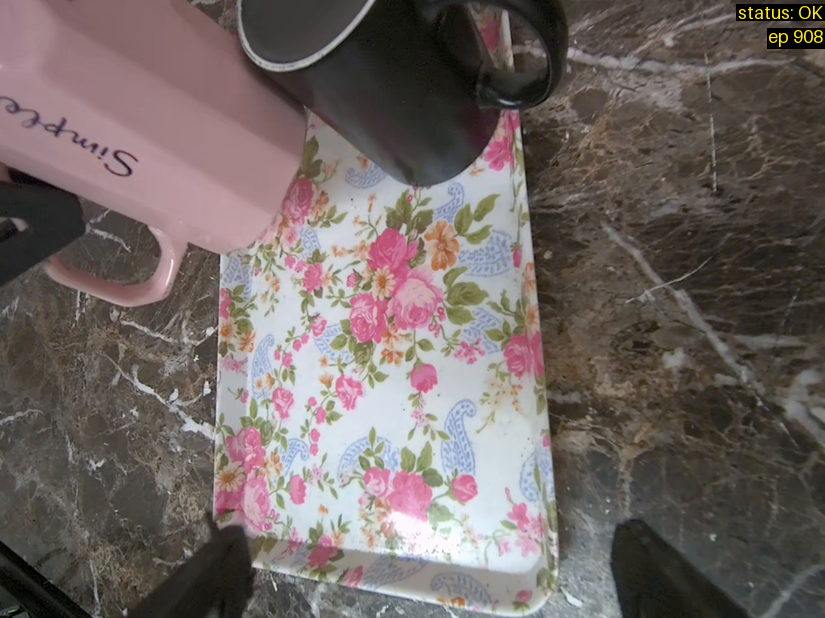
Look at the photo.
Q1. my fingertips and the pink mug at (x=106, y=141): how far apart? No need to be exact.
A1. 16 cm.

